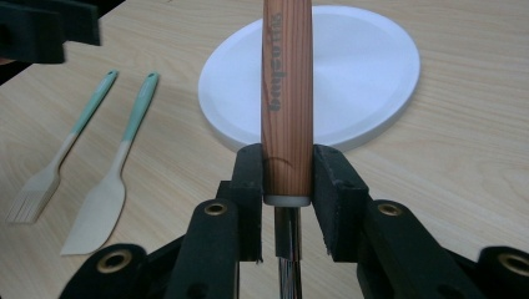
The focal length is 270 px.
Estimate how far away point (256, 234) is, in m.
0.07
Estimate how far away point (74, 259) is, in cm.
20.6
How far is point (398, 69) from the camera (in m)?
0.23
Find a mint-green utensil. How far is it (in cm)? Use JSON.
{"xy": [34, 196], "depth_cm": 24.5}
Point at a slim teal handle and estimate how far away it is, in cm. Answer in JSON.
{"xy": [105, 84], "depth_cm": 32.9}
